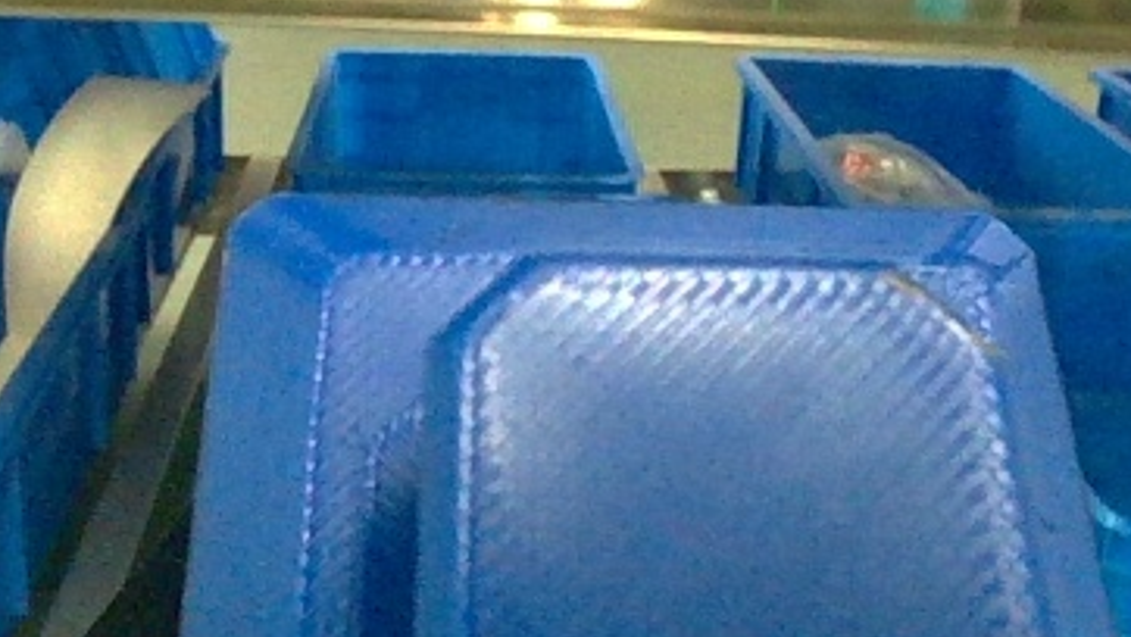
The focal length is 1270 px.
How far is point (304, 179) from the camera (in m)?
1.058
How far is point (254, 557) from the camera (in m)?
0.062
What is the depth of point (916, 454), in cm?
6.3
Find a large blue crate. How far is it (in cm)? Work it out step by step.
Location: (645, 576)
Endpoints: (192, 558), (1091, 558)
Span in the image = 1091 - 192 = 899 px
Real span ≈ 4.5 cm
Distance from the camera = focal length × real span / span in the image = 1270 × 4.5 / 899 = 6.4 cm
